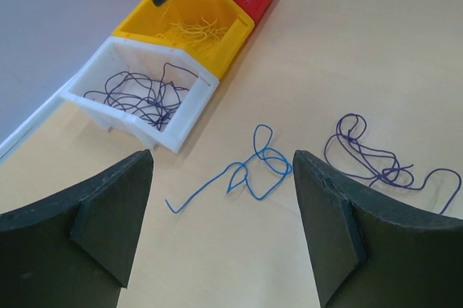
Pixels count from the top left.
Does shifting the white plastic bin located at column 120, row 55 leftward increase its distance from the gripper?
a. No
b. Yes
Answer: b
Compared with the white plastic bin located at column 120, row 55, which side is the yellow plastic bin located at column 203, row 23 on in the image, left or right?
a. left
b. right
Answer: b
